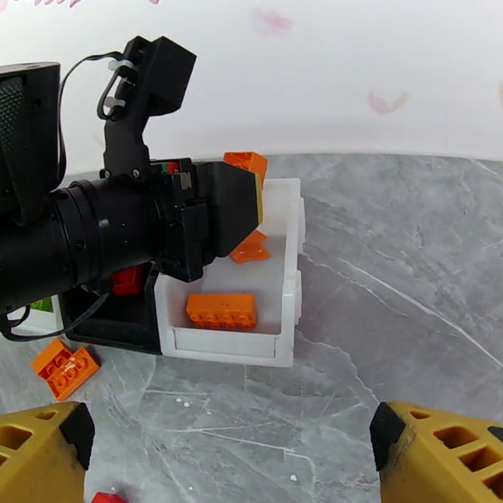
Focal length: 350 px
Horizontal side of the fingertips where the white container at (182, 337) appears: left
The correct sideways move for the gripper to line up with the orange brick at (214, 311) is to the left.
